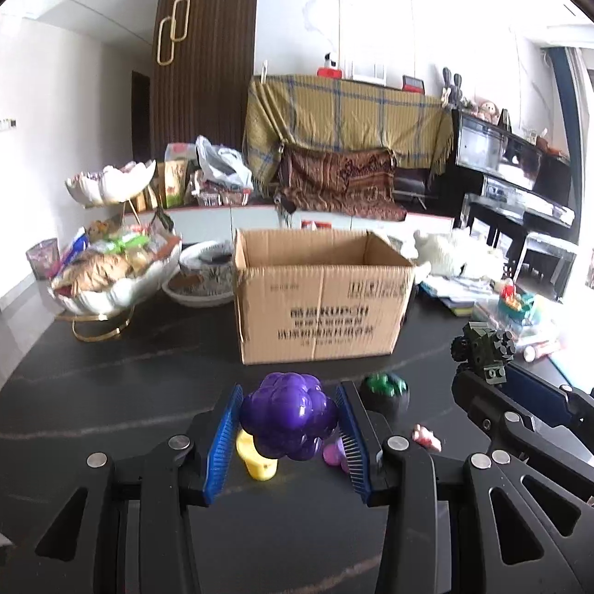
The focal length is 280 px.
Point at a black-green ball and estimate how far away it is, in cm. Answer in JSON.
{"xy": [384, 392], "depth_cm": 29.0}
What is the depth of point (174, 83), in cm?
123.7
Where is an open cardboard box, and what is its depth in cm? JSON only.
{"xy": [320, 295], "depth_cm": 34.6}
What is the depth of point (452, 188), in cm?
141.1
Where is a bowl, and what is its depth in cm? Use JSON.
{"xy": [205, 282], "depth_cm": 52.0}
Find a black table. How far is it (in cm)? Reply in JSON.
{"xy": [104, 401], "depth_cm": 32.4}
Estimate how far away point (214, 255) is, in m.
0.571
